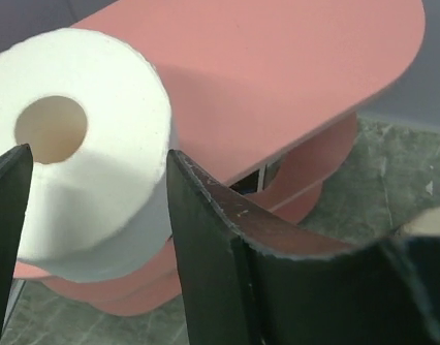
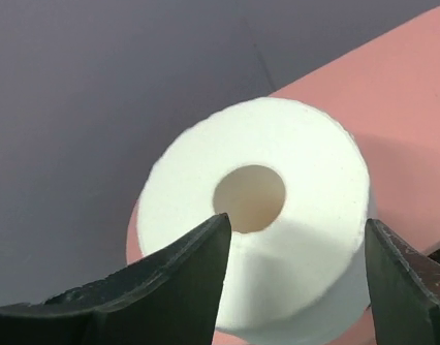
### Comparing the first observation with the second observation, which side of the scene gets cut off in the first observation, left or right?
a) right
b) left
b) left

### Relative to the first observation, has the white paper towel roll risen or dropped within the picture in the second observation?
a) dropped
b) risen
a) dropped

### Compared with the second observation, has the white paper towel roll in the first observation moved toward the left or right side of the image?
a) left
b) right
a) left

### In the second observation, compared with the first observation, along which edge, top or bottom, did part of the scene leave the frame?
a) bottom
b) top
a) bottom

